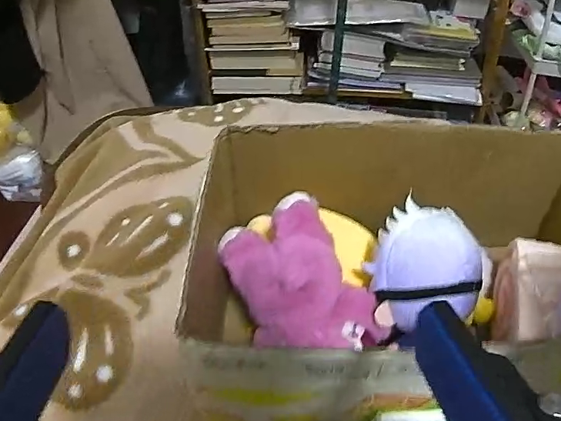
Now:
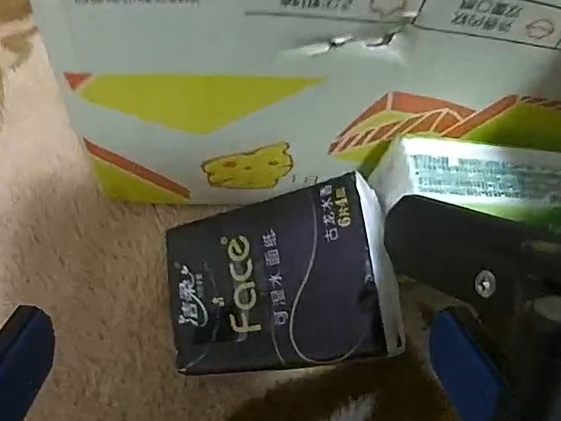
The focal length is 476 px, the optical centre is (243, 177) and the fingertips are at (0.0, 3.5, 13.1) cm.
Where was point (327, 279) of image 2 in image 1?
out of view
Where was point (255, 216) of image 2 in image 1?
out of view
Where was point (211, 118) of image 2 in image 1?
[273, 404]
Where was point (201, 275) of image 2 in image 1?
out of view
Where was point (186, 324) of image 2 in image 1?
out of view
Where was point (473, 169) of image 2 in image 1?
out of view
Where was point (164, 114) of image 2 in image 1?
[247, 402]
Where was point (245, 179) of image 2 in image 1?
out of view
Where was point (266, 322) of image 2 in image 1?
out of view
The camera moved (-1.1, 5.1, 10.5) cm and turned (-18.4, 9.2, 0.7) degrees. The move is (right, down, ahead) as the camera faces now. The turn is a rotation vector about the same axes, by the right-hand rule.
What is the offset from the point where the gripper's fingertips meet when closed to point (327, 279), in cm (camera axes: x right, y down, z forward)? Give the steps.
Match in image 1: out of view, so can't triangulate
Depth ≈ 11.3 cm
Right of the camera = (x - centre x) × depth / focal length = (327 - 243) × 11.3 / 476 = 2.0 cm
Down from the camera = (y - centre y) × depth / focal length = (279 - 177) × 11.3 / 476 = 2.4 cm
Offset = (right, down, depth) - fingertips = (2.0, 2.4, 11.3) - (0.0, 3.5, 13.1) = (2.0, -1.1, -1.8) cm
Would the fingertips close on that exact spot? maybe
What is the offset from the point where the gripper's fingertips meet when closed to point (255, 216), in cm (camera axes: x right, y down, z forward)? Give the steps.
Match in image 1: out of view, so can't triangulate
Depth ≈ 13.0 cm
Right of the camera = (x - centre x) × depth / focal length = (255 - 243) × 13.0 / 476 = 0.3 cm
Down from the camera = (y - centre y) × depth / focal length = (216 - 177) × 13.0 / 476 = 1.1 cm
Offset = (right, down, depth) - fingertips = (0.3, 1.1, 13.0) - (0.0, 3.5, 13.1) = (0.3, -2.4, -0.1) cm
Would the fingertips close on that exact spot? no
